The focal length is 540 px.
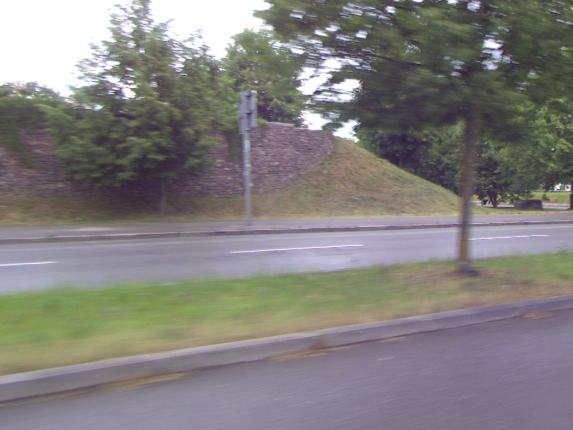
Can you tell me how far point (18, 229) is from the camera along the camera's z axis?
13.3 m

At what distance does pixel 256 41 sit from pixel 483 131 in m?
4.47

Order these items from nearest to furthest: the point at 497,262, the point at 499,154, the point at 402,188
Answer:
the point at 497,262, the point at 402,188, the point at 499,154

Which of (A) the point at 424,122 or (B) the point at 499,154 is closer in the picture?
(A) the point at 424,122

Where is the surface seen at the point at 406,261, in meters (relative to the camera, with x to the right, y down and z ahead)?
(1.85, 0.69, 8.20)

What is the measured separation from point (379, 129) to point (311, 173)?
15517 millimetres

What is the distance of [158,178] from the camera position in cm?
1714

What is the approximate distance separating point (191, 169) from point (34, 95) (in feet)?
17.8

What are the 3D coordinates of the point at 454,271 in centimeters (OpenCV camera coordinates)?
(228, 75, 718)

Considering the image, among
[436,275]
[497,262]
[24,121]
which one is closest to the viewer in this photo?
[436,275]

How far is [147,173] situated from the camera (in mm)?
17018

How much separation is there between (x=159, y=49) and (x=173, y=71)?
32.5 inches

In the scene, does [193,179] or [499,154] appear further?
[499,154]

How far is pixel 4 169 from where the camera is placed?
58.7 feet

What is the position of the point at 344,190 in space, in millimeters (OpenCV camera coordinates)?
(2404, -984, 21895)

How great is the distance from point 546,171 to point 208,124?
1757 cm

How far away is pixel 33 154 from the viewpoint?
715 inches

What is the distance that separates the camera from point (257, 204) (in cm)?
2034

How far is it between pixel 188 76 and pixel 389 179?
10078 mm

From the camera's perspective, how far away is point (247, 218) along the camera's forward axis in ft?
52.1

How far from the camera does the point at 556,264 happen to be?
312 inches

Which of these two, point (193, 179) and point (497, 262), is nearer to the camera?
point (497, 262)

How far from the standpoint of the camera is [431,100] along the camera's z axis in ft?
18.8
